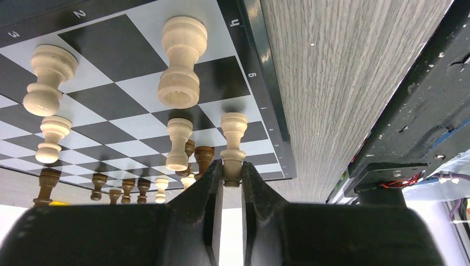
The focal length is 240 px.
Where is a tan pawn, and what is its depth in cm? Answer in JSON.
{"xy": [233, 133], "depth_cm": 14.0}
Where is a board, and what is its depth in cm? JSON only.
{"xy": [111, 55], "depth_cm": 10.3}
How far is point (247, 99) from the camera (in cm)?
13.6
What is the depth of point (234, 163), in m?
0.132
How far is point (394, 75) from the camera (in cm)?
14.6
